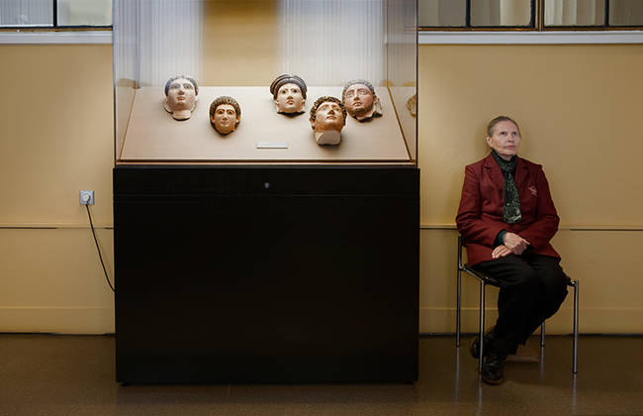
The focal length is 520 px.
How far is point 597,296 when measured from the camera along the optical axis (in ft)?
11.2

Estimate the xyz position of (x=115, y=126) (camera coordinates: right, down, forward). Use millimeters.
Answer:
(-980, -388, 2455)

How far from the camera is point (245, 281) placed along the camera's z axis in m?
2.49

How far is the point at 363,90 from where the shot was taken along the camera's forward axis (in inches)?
106

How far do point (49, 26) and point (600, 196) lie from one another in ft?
12.3

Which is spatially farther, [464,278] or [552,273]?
[464,278]

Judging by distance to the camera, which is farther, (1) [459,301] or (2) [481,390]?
(1) [459,301]

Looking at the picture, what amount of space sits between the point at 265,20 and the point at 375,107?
2.50ft

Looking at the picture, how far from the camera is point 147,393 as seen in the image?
2.48 m

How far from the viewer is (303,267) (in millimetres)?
2492

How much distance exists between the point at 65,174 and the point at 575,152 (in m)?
3.32

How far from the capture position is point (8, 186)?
3.36 meters

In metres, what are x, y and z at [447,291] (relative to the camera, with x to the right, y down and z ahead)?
(0.83, 0.55, 3.41)

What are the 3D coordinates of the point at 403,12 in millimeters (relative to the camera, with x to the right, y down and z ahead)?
(420, -1006, 2660)

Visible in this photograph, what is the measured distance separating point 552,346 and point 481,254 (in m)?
0.91

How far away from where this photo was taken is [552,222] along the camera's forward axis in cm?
289

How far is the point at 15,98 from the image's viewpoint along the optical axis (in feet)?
11.0

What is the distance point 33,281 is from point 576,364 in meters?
3.33

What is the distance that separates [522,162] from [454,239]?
2.23ft

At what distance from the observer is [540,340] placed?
3273 mm

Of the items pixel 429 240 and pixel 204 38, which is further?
pixel 429 240
